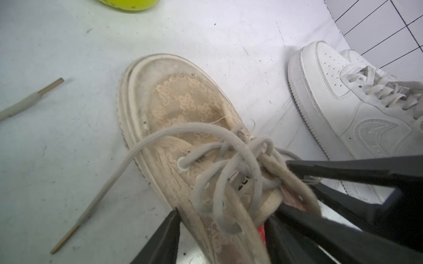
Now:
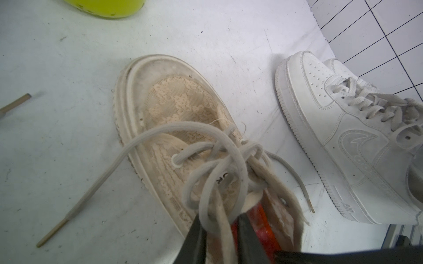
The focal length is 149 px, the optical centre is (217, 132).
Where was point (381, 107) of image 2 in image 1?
[403, 95]
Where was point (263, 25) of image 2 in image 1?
[275, 18]
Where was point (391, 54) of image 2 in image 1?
[412, 45]
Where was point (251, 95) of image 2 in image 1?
[264, 85]
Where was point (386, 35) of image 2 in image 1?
[408, 24]
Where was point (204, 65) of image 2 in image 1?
[217, 56]
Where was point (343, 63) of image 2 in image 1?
[360, 54]
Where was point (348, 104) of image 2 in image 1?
[366, 93]
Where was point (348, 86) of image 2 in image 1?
[366, 74]
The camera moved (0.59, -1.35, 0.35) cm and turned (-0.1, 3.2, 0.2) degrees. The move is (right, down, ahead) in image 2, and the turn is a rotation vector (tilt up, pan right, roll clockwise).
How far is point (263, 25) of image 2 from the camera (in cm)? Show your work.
Same point in image 1: (275, 18)
Lens distortion: small, but non-square pixels can throw off triangulation
Depth by eye: about 29.6 cm
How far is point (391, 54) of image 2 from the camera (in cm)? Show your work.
Same point in image 1: (412, 45)
Lens distortion: small, but non-square pixels can throw off triangulation
Depth by eye: about 39.3 cm
